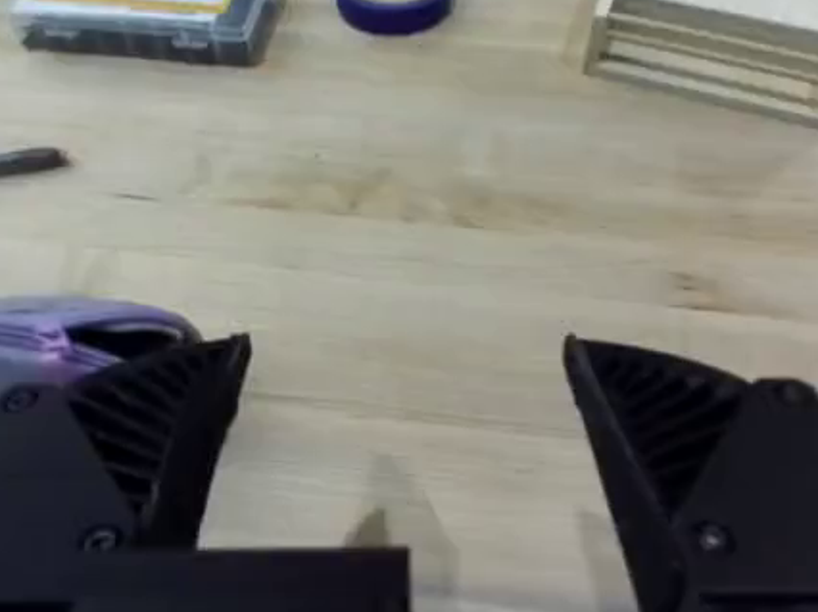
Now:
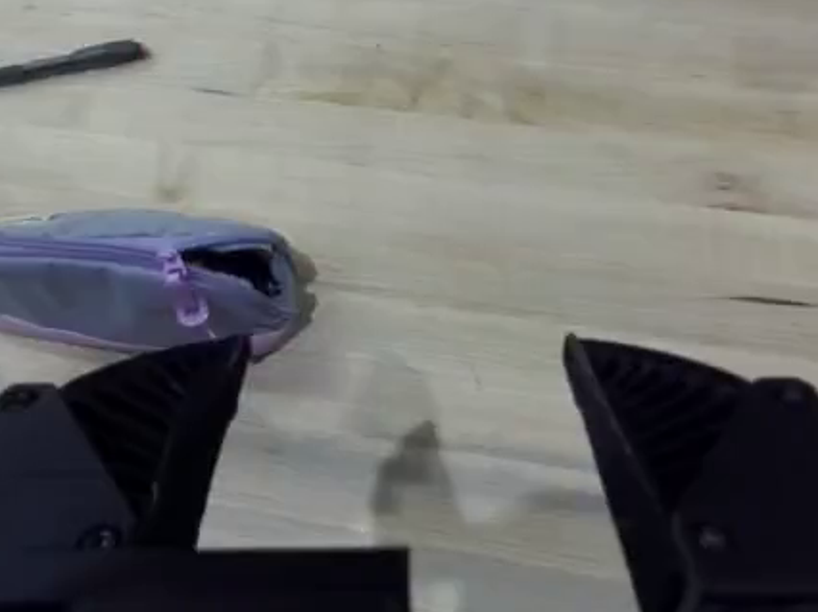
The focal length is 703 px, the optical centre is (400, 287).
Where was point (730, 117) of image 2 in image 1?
[682, 221]
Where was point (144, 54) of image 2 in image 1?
[63, 162]
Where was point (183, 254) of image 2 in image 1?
[69, 331]
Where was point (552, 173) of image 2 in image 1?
[503, 275]
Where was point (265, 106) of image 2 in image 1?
[192, 211]
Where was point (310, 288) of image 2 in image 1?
hidden
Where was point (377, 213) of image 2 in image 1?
[311, 318]
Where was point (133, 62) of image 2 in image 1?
[50, 169]
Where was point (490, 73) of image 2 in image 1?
[433, 181]
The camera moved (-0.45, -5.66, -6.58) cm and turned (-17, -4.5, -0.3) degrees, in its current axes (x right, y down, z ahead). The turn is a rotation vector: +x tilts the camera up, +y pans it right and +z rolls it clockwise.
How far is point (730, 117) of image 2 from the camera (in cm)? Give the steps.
In image 1: (682, 221)
Lens distortion: small
With the camera's turn undone = (682, 221) rotated by (17, 4.5, 0.3) degrees = (775, -7)
Shift in y = -7 - 117 = -124 px
Pixels from centre = -7 - 287 = -294 px
Depth = (focal length · move down - pixels from centre · move ahead) / shift = (703 · (-5.66) - (-294) · (-6.58)) / (-124) = (-3978.98 - 1934.52) / (-124) = -5913.5 / (-124) = 47.7 cm
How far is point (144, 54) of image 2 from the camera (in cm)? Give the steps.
In image 1: (63, 162)
Lens distortion: small
With the camera's turn undone = (63, 162) rotated by (17, 4.5, 0.3) degrees = (99, -65)
Shift in y = -65 - 54 = -119 px
Pixels from centre = -65 - 287 = -352 px
Depth = (focal length · move down - pixels from centre · move ahead) / shift = (703 · (-5.66) - (-352) · (-6.58)) / (-119) = (-3978.98 - 2316.16) / (-119) = -6295.14 / (-119) = 52.9 cm
